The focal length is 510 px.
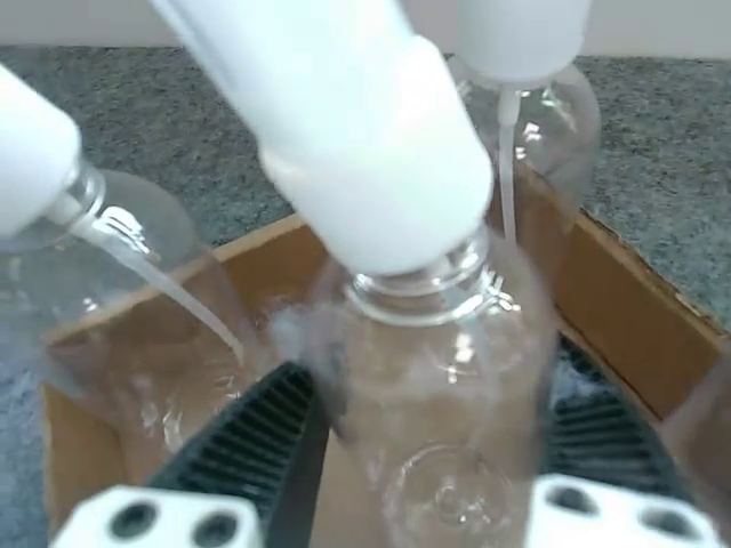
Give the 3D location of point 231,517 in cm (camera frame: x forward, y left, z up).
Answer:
(7.1, 1.8, -3.4)

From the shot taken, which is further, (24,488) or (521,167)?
(24,488)

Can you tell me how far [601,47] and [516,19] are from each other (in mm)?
215

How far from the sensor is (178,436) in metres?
0.16

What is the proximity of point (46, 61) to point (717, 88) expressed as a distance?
1.227 feet

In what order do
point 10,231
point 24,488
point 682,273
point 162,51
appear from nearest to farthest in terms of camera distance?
point 10,231, point 24,488, point 682,273, point 162,51

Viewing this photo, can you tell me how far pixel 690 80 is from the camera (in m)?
0.24

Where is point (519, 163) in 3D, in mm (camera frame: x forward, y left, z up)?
(108, -32, 23)

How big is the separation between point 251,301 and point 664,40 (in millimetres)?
237

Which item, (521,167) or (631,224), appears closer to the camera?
(521,167)

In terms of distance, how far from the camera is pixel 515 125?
4.13 inches

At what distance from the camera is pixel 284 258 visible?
0.16 meters

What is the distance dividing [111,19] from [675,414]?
34.4 centimetres

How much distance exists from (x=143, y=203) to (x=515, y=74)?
71 millimetres

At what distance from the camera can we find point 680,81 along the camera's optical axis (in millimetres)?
245

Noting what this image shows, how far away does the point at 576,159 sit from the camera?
4.20 inches

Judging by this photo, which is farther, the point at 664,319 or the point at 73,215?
the point at 664,319

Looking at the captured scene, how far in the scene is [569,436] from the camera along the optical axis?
0.08 m

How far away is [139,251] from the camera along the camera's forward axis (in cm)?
9.3

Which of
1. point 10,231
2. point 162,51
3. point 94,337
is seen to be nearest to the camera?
point 10,231

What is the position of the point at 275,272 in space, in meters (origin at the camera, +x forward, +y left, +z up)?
(0.166, 0.029, 0.000)

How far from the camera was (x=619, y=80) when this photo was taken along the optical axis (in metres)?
0.25
